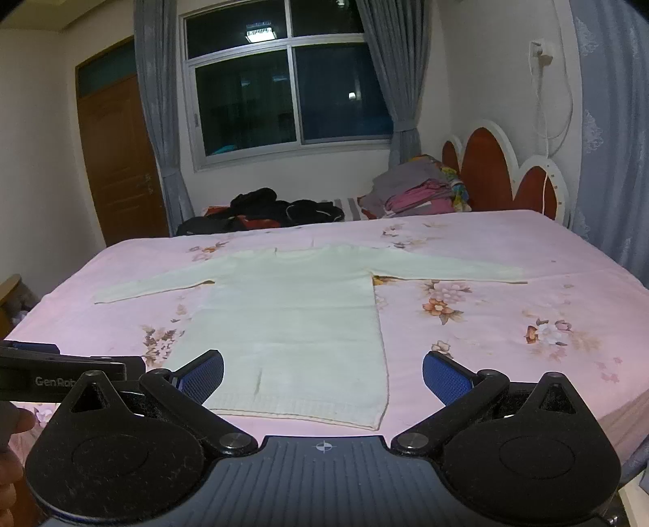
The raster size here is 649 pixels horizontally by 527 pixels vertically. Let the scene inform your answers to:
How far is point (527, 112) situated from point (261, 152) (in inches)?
75.63

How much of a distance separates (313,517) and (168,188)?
2590 millimetres

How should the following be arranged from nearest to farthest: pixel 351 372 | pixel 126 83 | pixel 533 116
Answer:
pixel 351 372 < pixel 533 116 < pixel 126 83

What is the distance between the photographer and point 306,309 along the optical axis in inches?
23.24

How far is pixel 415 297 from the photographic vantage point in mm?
596

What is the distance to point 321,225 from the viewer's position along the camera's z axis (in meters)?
1.005

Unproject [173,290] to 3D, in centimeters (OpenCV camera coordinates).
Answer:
(-38.5, 2.7, 70.3)

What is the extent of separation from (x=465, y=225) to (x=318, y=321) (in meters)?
0.650

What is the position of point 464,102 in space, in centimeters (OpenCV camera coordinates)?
(101.2, -128.4, 173.6)

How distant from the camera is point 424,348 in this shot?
465mm

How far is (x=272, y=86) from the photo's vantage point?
2003 millimetres

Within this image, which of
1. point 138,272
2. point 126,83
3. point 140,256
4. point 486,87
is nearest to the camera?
point 138,272

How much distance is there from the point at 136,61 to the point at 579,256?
2964 millimetres

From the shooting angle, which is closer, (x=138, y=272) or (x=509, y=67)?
(x=138, y=272)

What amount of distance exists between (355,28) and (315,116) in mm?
855

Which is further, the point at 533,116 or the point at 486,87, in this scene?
the point at 486,87

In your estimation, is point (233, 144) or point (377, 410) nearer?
point (377, 410)

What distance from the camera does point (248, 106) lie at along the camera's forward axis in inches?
81.82

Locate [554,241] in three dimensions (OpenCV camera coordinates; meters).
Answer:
(0.718, -0.119, 0.735)

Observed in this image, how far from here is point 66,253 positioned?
205.5 centimetres

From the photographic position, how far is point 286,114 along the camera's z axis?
2.122 metres

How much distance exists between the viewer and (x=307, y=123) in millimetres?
2165

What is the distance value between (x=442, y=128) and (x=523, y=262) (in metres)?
1.890
